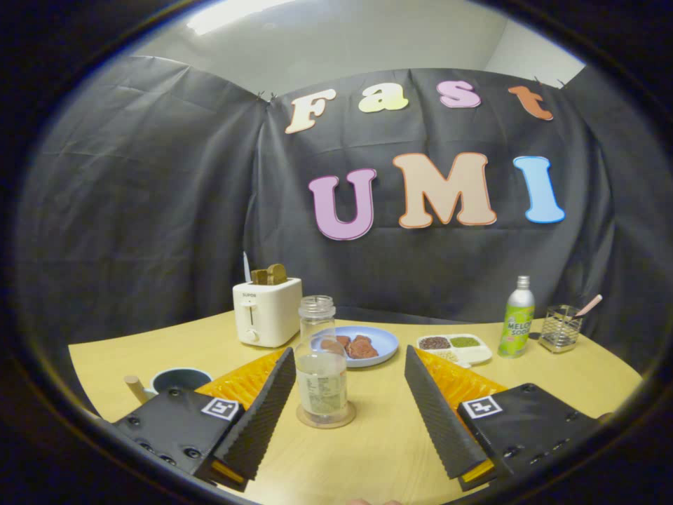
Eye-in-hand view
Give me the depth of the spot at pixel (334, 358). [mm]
Approx. 198 mm.

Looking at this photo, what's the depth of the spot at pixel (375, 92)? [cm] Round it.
Approx. 82 cm.

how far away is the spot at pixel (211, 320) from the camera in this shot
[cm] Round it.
Approx. 60 cm.

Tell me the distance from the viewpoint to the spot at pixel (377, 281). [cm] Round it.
Approx. 76 cm.

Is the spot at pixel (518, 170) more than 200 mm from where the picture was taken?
Yes.

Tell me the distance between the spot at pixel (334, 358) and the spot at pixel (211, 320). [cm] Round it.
Approx. 56 cm.

